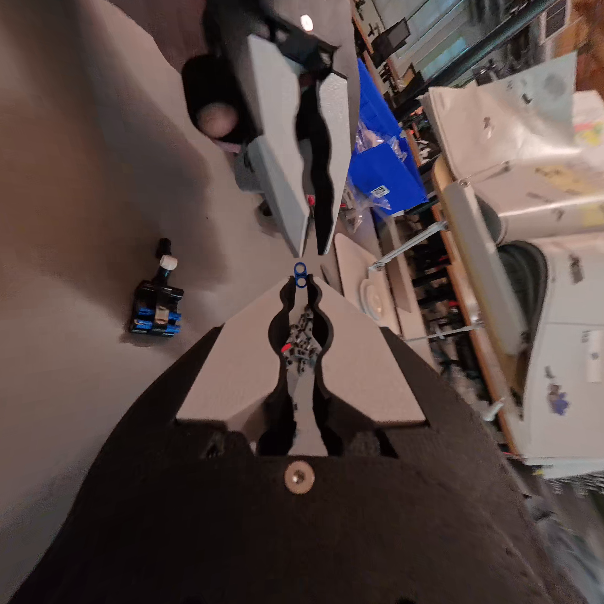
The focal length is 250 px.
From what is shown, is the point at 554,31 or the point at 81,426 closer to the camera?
the point at 81,426

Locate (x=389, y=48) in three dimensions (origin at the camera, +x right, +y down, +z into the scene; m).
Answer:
(1.418, -4.121, 4.116)

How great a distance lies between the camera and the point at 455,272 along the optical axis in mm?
1621

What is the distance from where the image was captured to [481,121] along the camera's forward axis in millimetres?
349

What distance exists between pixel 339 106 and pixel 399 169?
0.44 metres

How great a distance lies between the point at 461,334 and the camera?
10.028ft

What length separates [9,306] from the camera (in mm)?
118

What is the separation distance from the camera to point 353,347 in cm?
8.5

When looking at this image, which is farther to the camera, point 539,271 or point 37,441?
point 539,271

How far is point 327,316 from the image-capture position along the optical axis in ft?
0.33

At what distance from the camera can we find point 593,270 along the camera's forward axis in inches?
9.98

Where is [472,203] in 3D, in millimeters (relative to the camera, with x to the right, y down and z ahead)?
(200, -115, 297)

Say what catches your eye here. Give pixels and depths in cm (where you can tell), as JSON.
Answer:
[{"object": "grey table", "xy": [97, 163], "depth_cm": 16.8}, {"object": "small blue two-hole connector", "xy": [299, 275]}]

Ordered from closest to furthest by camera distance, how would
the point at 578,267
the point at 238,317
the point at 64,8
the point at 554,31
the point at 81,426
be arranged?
the point at 238,317 < the point at 81,426 < the point at 64,8 < the point at 578,267 < the point at 554,31

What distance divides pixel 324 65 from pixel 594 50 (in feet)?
22.93

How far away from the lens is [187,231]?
0.20 m

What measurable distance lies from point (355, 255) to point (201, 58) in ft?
1.15

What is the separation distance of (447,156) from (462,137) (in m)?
0.04
